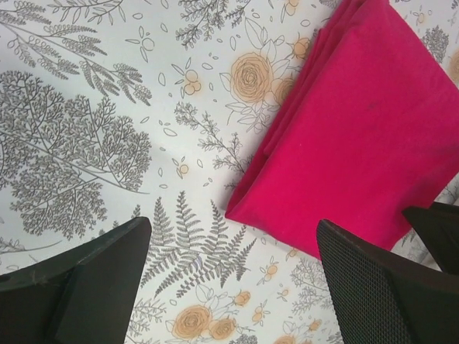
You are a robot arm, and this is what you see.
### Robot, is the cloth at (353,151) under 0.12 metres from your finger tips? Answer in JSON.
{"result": false}

